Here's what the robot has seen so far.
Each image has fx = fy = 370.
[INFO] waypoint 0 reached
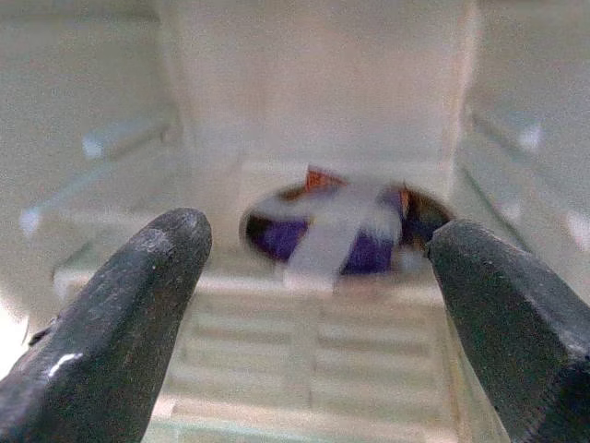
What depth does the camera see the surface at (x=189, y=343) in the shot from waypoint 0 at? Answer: Depth: 42.1 cm.
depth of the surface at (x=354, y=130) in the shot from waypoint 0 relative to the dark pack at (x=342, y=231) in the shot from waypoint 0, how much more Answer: Roughly 20.1 cm farther from the camera.
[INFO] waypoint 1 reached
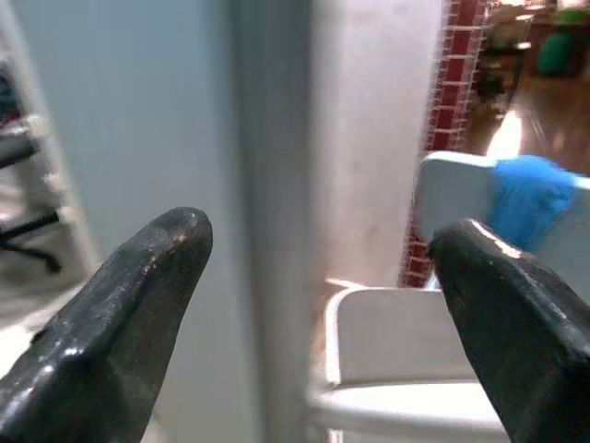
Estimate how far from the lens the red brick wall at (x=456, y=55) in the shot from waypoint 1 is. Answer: Approximately 76.0 cm.
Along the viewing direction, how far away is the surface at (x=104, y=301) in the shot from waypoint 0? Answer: It's about 6.2 cm away.
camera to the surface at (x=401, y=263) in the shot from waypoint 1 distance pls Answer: Somewhere near 98.7 cm.
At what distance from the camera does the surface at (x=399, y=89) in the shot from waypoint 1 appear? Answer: It's about 83.5 cm away.
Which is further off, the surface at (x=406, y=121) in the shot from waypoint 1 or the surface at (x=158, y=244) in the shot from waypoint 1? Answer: The surface at (x=406, y=121) in the shot from waypoint 1 sits farther back.
